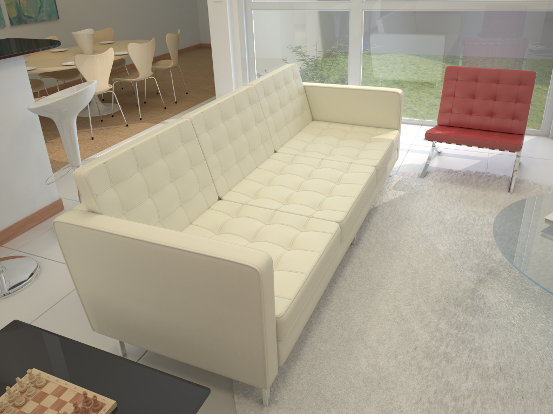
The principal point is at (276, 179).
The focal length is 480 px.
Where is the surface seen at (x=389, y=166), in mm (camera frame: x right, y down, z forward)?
(847, -94, 3578)

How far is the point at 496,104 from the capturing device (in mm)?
3935

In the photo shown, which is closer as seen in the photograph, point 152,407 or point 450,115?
point 152,407

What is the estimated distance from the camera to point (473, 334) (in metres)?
2.31

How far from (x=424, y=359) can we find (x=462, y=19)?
362 cm

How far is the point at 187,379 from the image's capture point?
2130 millimetres

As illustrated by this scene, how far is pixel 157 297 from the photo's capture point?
6.24 feet

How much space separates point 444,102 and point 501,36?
108 centimetres

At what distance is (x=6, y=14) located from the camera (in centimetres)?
632

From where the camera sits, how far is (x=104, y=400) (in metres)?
1.51

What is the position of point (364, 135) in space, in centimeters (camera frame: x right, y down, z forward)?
(68, -34, 367)

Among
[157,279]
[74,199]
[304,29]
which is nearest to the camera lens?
[157,279]

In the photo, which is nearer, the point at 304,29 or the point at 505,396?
the point at 505,396

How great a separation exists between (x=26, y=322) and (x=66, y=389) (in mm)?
1157

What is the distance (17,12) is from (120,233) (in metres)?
5.96

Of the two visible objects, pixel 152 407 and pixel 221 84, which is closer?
pixel 152 407

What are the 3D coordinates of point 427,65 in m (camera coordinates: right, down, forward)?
(1.56, -1.17, 4.95)

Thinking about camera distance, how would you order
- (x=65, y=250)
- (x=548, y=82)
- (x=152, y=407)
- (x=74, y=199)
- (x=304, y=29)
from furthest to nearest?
1. (x=304, y=29)
2. (x=548, y=82)
3. (x=74, y=199)
4. (x=65, y=250)
5. (x=152, y=407)

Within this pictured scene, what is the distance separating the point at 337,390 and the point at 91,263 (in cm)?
117

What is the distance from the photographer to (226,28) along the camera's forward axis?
5.54 metres

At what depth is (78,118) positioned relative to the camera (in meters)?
5.94

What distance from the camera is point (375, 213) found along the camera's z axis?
3.43m

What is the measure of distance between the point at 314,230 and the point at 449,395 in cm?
93
